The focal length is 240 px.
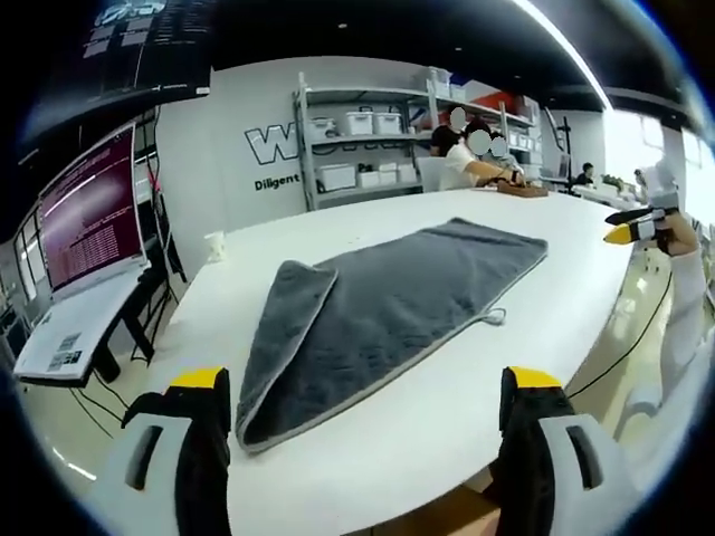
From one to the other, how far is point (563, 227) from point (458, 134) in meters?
1.901

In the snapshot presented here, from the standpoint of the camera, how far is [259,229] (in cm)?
97.3

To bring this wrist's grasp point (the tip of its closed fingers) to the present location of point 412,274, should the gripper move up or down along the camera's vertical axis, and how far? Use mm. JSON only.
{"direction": "up", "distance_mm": 38}

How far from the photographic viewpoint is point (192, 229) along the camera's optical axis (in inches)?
84.45

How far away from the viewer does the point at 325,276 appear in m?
0.398

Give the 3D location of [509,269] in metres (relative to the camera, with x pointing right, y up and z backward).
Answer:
(0.281, -0.004, -0.388)

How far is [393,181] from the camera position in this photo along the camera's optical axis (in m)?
2.738

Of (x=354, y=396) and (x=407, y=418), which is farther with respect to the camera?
(x=354, y=396)

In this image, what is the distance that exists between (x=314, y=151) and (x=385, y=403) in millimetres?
2865

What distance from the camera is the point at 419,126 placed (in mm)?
2860

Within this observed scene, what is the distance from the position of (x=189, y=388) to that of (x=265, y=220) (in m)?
2.844

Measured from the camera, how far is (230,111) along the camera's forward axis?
195.3cm

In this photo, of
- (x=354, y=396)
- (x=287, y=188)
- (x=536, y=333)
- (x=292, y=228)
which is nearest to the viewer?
(x=354, y=396)

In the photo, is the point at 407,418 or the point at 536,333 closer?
the point at 407,418

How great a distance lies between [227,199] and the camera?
2328 millimetres

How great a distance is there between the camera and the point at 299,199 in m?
2.714

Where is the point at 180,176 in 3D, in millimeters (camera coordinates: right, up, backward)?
(-2001, 997, -1886)

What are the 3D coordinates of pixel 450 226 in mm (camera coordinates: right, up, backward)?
(261, 122, -656)

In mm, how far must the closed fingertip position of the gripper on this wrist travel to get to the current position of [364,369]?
127

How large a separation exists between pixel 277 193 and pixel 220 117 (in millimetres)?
1219

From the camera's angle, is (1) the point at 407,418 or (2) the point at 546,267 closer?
(1) the point at 407,418

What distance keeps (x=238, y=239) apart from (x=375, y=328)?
2.617ft

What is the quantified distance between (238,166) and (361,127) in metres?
1.440

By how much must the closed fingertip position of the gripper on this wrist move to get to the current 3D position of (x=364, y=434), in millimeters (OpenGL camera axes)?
(5, -95, -43)

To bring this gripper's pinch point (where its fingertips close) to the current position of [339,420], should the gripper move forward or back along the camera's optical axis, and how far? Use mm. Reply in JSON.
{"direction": "forward", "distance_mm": 60}

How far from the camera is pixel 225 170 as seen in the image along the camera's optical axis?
219.8cm

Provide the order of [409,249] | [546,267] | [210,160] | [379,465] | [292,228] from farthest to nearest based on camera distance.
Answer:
[210,160]
[292,228]
[409,249]
[546,267]
[379,465]
